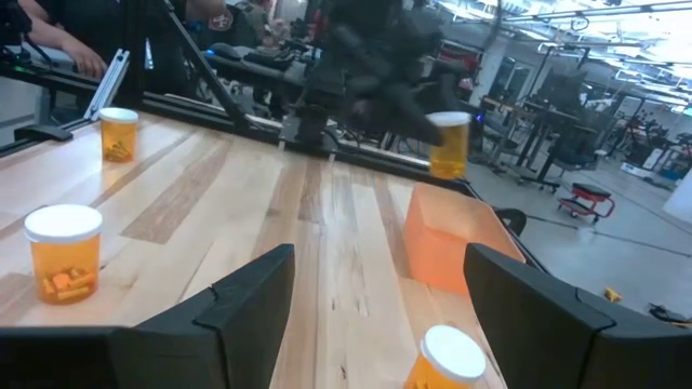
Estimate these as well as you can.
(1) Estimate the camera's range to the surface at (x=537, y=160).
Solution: Somewhere near 454.4 cm.
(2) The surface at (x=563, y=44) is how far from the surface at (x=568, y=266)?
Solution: 279.4 cm or so.
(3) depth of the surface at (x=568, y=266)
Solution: It's roughly 326.0 cm from the lens.
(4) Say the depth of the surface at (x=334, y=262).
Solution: I'd say 42.3 cm.
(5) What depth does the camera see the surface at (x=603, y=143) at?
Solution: 459.2 cm, roughly.
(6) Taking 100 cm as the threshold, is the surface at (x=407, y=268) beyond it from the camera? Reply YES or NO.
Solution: NO
